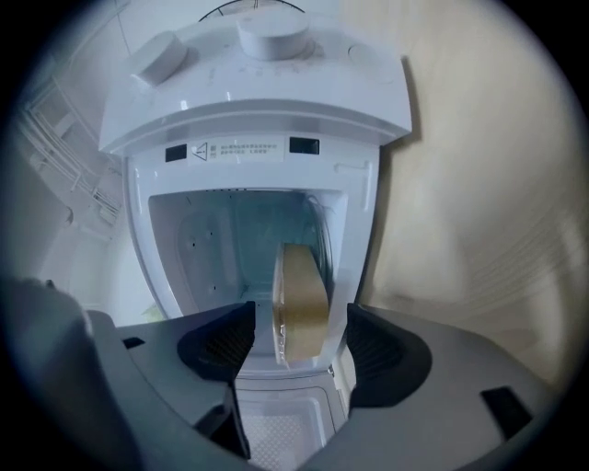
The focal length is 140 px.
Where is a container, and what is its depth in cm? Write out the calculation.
Position in the image: (301, 303)
Edges: (272, 304), (329, 304)
Span in pixels = 329 - 272 = 57 px
True span: about 5.0 cm
Distance = focal length * true span / span in pixels = 140 * 5.0 / 57 = 12.3 cm
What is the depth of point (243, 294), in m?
0.39
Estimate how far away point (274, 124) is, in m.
0.08
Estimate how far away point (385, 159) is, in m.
0.12
